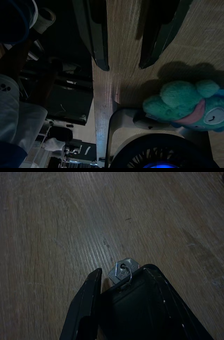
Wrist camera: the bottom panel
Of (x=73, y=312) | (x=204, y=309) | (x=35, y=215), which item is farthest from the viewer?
(x=35, y=215)

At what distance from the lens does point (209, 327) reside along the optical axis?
11.1 centimetres

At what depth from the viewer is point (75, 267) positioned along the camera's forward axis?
0.138 m

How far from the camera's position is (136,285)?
115 millimetres

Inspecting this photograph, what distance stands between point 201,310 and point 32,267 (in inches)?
6.28

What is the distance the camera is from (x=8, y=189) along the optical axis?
0.176 m

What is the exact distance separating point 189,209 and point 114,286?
0.109 meters

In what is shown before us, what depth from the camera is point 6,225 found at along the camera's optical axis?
0.521ft

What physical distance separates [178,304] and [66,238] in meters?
0.121

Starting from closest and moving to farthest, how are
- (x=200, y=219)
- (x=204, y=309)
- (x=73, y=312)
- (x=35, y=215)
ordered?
(x=73, y=312)
(x=204, y=309)
(x=200, y=219)
(x=35, y=215)

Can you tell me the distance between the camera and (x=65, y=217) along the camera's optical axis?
15.6 cm

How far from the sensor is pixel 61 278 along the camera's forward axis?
0.136m

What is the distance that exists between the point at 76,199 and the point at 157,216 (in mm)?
93

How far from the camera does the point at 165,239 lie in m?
0.136

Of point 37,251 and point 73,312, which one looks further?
point 37,251

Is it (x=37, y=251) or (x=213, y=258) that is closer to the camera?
(x=213, y=258)

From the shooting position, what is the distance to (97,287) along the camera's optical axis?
0.285ft

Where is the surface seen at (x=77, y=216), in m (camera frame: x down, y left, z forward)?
(-0.045, 0.038, 0.155)

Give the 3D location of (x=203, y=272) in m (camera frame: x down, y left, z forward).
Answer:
(0.013, -0.081, 0.123)

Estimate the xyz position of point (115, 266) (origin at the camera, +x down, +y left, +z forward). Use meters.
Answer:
(0.009, -0.004, 0.131)

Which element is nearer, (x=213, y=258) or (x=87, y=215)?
(x=213, y=258)

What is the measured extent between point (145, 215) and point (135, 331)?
4.27 inches

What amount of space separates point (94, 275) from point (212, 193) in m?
0.150
